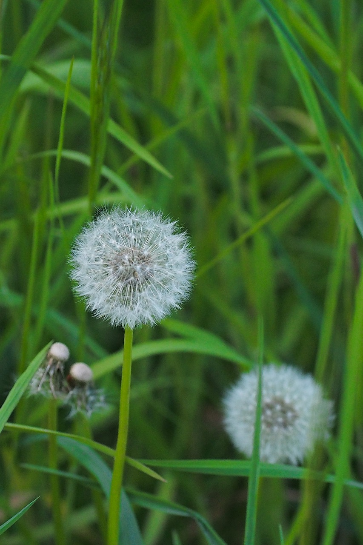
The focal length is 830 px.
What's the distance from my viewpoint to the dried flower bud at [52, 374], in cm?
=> About 31.2 centimeters.
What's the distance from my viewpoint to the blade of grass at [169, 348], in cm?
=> About 37.6 centimeters.
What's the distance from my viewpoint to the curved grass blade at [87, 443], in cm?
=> About 29.2 centimeters.
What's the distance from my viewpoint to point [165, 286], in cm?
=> About 29.7 centimeters.
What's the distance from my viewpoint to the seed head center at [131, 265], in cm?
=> About 29.4 centimeters.
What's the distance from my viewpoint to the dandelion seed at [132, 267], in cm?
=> About 29.4 centimeters.
